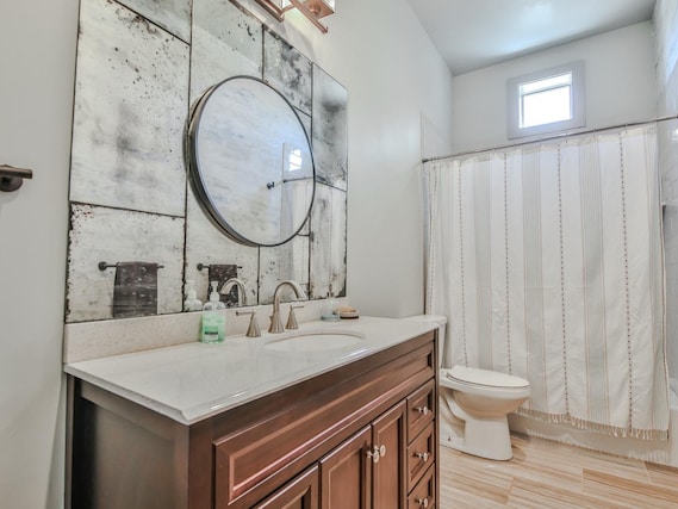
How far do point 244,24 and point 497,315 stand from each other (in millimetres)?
2172

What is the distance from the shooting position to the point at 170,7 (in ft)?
3.57

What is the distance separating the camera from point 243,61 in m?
1.33

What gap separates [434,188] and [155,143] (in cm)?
206

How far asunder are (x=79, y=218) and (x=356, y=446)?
94 cm

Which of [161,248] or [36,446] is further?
[161,248]

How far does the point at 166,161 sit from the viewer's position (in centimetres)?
108

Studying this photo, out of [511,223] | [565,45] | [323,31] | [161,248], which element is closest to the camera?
[161,248]

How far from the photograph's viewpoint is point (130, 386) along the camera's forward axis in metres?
0.69

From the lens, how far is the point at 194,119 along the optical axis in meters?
1.15

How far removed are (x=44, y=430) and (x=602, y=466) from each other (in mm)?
2634

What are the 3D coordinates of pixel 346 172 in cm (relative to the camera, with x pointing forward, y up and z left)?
(192, 43, -3)

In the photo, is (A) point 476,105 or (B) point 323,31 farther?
(A) point 476,105

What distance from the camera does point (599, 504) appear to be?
1.77 metres

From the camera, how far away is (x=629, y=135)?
7.03 ft

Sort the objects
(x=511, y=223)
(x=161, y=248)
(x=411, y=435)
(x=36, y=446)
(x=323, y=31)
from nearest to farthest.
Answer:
(x=36, y=446), (x=161, y=248), (x=411, y=435), (x=323, y=31), (x=511, y=223)

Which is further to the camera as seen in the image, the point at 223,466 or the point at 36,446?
the point at 36,446

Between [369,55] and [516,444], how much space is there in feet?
8.29

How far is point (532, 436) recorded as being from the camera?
2.44 metres

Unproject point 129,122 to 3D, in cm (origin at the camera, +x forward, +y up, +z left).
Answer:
(99, 37, 58)

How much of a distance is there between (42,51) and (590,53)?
3.60m

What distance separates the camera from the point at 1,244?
76 centimetres

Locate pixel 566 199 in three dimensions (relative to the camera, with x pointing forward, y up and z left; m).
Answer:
(2.30, 0.33, -1.38)
